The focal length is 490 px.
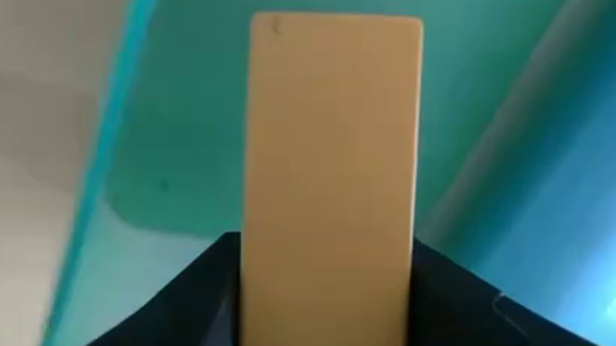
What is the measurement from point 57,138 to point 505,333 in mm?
109

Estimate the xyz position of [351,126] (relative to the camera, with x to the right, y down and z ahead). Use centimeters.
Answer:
(0.7, -0.8, 8.3)

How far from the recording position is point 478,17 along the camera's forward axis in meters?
0.146

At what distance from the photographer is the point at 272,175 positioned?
83 mm

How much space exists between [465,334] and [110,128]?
0.319 ft

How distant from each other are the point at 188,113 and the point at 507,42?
3.91 inches

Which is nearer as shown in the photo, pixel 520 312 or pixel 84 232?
pixel 520 312

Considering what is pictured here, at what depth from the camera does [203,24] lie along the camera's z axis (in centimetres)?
11.7

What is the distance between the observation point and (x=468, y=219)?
0.187 metres

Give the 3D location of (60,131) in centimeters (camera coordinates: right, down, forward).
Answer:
(-6.3, -1.1, 11.8)

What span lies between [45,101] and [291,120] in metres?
0.069

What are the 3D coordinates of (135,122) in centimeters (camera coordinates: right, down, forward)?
(-4.5, -1.3, 12.4)

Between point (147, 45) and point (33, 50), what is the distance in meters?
0.026

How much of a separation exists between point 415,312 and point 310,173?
1.15 inches

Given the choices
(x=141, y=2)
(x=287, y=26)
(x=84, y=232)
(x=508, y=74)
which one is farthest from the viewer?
(x=508, y=74)

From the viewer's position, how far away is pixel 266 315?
8.4 centimetres

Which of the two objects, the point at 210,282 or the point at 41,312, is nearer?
the point at 210,282

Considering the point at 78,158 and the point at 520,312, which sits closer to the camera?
the point at 520,312

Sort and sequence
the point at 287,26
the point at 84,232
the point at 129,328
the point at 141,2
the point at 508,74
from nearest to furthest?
1. the point at 129,328
2. the point at 287,26
3. the point at 141,2
4. the point at 84,232
5. the point at 508,74

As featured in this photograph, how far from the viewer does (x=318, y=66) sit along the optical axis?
0.270ft

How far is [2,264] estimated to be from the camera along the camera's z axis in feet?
0.433

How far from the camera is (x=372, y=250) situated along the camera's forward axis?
0.275ft

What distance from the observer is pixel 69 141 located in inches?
4.74
